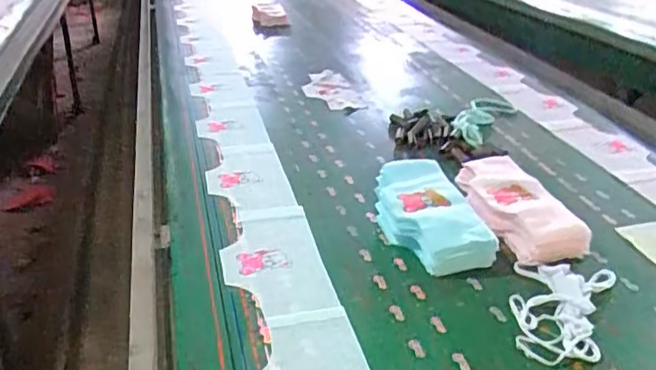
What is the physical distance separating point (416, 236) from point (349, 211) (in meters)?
0.179

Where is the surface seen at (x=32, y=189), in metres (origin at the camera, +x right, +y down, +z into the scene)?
(-1.275, 0.021, 2.524)

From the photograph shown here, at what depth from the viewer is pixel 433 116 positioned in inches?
58.20

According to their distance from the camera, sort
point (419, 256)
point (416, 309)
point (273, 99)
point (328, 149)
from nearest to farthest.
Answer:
point (416, 309) < point (419, 256) < point (328, 149) < point (273, 99)

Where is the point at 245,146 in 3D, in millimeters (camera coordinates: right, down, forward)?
(-189, -87, 1337)

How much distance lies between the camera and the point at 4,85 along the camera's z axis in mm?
1656

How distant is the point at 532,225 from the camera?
1.003 m

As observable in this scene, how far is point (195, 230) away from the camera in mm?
1118

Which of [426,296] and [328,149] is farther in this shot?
[328,149]

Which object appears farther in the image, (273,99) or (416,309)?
(273,99)

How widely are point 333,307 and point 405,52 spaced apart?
147.8cm

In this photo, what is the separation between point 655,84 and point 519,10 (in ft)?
1.807

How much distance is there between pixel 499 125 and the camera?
1.470m

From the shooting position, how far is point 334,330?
33.77 inches

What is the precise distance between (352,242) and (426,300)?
0.615 ft

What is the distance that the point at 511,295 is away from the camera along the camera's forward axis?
3.002 ft

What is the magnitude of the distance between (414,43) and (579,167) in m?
0.952

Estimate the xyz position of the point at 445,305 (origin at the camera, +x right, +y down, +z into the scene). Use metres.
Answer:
(0.183, 0.188, 0.910)

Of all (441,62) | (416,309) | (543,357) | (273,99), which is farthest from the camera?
(441,62)

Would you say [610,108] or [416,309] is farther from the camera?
[610,108]

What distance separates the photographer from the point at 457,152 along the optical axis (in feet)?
4.459

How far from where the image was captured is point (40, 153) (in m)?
2.624

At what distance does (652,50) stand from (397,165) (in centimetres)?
137.1
